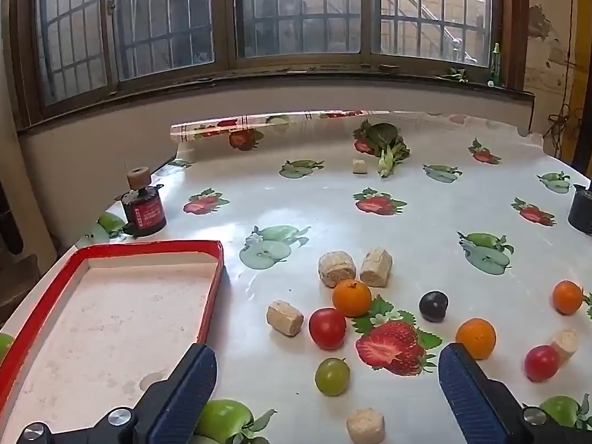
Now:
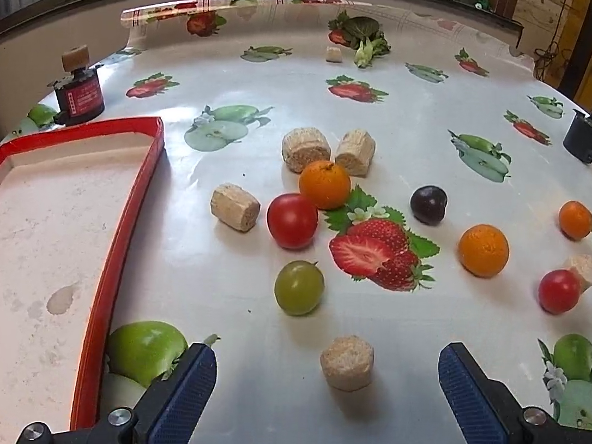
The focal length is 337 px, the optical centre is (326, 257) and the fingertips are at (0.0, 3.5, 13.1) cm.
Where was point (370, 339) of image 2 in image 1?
[384, 411]
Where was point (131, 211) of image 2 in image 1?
[205, 322]
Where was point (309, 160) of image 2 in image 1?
[339, 278]
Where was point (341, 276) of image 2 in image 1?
[364, 367]
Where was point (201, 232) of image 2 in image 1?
[260, 336]
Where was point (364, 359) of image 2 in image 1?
[376, 423]
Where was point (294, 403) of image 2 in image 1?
out of view
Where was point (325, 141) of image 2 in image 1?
[351, 262]
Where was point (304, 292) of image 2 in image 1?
[336, 379]
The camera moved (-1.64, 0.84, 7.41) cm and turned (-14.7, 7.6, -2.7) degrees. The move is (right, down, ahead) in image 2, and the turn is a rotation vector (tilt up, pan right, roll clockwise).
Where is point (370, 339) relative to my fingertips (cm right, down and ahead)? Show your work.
Same point in image 1: (384, 411)
Lens distortion: too large to triangulate
Depth by eye ~ 17.3 cm
Right of the camera ~ 2.4 cm
Down from the camera ~ 4.3 cm
From the fingertips = (right, down, depth) - fingertips = (2.4, 4.3, 17.3) - (0.0, 3.5, 13.1) = (2.4, 0.8, 4.2) cm
Between the fingers? no
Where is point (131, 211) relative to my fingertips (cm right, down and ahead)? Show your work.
Same point in image 1: (205, 322)
Lens distortion: too large to triangulate
Depth by eye ~ 18.5 cm
Right of the camera ~ -12.3 cm
Down from the camera ~ -2.8 cm
From the fingertips = (right, down, depth) - fingertips = (-12.3, -2.8, 18.5) - (0.0, 3.5, 13.1) = (-12.3, -6.3, 5.4) cm
Between the fingers? no
